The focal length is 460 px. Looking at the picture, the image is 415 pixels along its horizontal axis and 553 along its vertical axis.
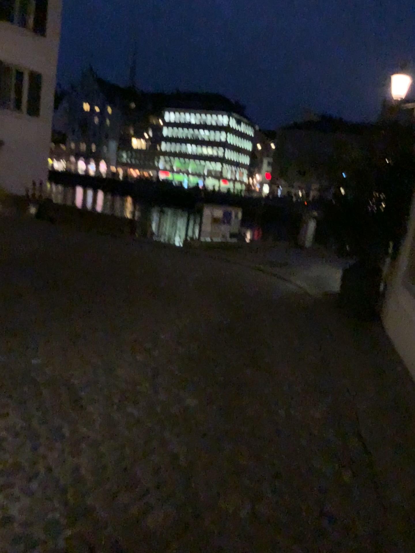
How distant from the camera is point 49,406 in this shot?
2.73m

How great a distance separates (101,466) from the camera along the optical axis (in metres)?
2.21

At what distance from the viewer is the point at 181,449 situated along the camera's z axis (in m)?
2.48

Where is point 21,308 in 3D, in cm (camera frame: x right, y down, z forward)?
(-183, 38, 458)

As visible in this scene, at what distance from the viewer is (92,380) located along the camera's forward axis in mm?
3189

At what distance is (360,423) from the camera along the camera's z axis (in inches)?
125

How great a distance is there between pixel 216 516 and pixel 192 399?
1.17 meters

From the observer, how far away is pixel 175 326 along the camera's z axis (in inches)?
193

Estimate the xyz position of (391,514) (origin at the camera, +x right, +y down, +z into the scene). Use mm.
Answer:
(889, 1175, 2227)

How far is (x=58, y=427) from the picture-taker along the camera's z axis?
251cm

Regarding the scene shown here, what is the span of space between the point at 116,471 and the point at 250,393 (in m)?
1.43

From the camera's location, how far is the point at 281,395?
11.4 feet

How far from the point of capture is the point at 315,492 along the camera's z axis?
2287 mm

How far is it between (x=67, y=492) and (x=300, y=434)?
1488 mm

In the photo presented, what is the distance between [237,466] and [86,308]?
119 inches

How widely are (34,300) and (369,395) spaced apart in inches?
137

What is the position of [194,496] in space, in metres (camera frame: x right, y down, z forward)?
(-0.06, 1.03, 2.10)
